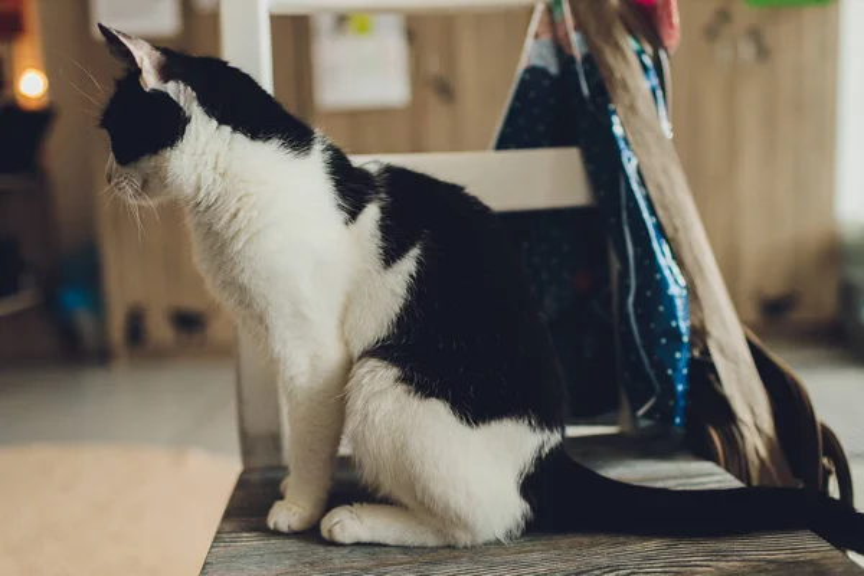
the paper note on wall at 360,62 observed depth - 270 cm
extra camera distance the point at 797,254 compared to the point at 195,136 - 173 cm
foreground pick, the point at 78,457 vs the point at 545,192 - the point at 545,192
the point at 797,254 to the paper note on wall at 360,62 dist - 111 cm
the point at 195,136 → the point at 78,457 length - 122 cm
